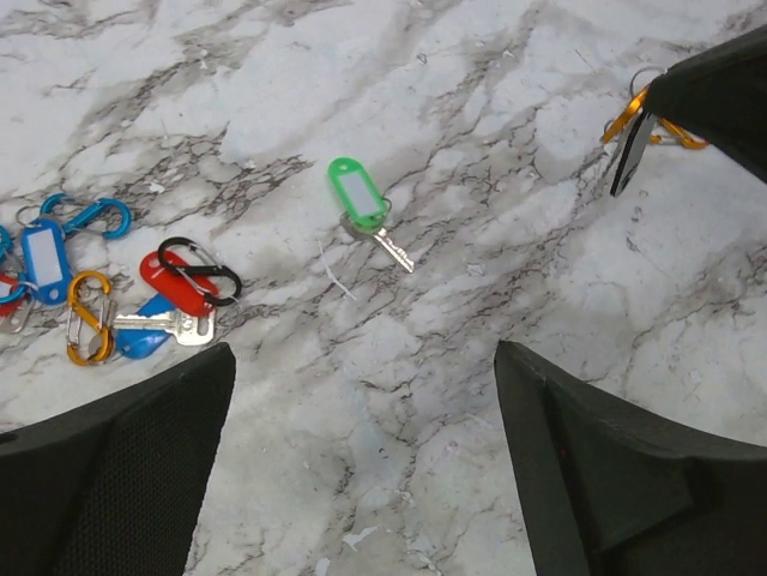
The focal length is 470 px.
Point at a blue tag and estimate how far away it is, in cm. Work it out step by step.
Location: (49, 273)
Edges: (38, 218), (55, 303)
Apparent size = √((55 - 38)² + (303 - 218)²) = 87 px
Physical size ≈ 4.9 cm
Distance from the camera = focal length × physical size / apparent size = 470 × 4.9 / 87 = 26.5 cm
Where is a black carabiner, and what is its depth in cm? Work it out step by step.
Location: (211, 269)
Edges: (190, 283), (211, 256)
Apparent size = √((211 - 190)² + (283 - 256)²) = 34 px
Physical size ≈ 1.9 cm
Distance from the camera = focal length × physical size / apparent size = 470 × 1.9 / 34 = 26.3 cm
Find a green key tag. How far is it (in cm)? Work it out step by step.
Location: (366, 207)
Edges: (334, 161), (380, 227)
Apparent size = √((380 - 334)² + (227 - 161)²) = 80 px
Physical size ≈ 4.9 cm
Distance from the camera = focal length × physical size / apparent size = 470 × 4.9 / 80 = 28.8 cm
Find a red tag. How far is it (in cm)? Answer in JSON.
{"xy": [174, 287], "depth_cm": 25.1}
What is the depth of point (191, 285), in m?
0.25
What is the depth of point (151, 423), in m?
0.09
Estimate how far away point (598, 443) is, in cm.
7.7
